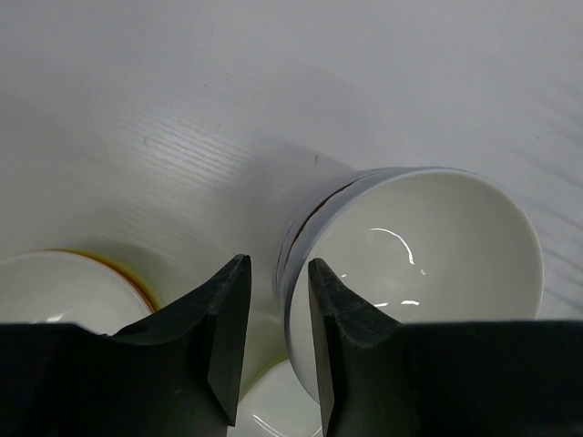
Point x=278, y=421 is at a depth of 25.3 cm.
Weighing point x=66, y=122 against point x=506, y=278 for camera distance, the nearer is point x=506, y=278.
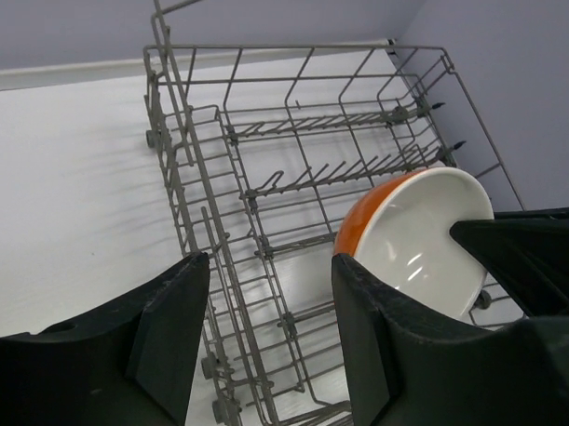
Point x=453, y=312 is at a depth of 24.0 cm.
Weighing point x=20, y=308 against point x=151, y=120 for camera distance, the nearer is point x=20, y=308.
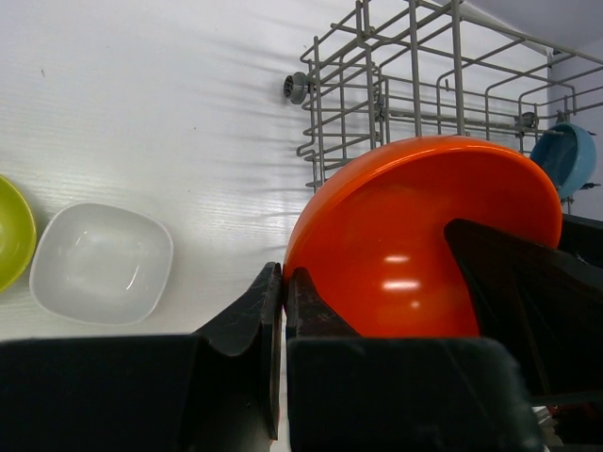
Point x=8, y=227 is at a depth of 30.1 cm.
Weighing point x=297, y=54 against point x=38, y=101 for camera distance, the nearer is point x=38, y=101.
